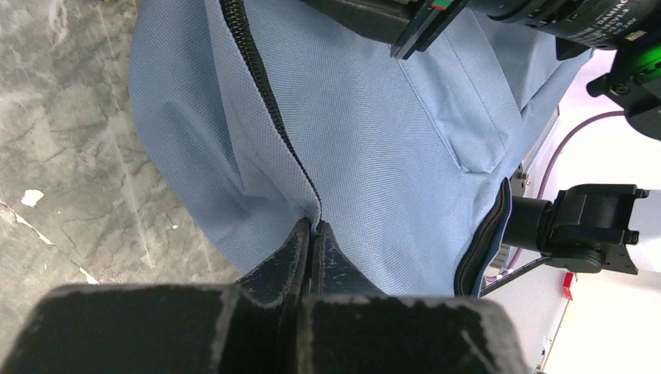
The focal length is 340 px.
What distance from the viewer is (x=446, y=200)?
295 mm

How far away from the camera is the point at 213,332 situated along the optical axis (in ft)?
0.102

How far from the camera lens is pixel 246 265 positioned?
0.632ft

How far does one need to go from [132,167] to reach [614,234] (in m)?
0.392

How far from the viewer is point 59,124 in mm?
144

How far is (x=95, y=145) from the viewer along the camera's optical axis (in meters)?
0.154

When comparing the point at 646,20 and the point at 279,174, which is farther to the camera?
the point at 646,20

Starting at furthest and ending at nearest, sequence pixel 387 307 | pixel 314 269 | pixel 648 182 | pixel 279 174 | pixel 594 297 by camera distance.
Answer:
1. pixel 594 297
2. pixel 648 182
3. pixel 279 174
4. pixel 314 269
5. pixel 387 307

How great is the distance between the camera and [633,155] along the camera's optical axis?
0.559m

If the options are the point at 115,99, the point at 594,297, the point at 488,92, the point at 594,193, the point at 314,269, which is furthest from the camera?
the point at 594,297

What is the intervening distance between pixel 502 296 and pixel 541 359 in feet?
1.097

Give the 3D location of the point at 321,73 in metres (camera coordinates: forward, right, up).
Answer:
(0.216, -0.006, 0.073)

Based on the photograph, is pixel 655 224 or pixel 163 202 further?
pixel 655 224

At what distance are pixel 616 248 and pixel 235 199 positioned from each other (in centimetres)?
34.3

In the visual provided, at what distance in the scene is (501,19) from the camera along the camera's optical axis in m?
0.170

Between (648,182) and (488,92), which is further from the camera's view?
(648,182)

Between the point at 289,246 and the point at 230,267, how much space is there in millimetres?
112

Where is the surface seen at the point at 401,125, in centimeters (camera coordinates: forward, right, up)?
(25.6, 5.4, 4.6)

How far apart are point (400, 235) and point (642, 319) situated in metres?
0.932

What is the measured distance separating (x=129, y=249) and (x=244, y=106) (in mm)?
100

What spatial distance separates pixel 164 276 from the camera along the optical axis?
180 mm

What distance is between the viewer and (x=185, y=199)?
0.178 m

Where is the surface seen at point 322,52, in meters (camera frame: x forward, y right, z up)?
(0.214, -0.005, 0.085)
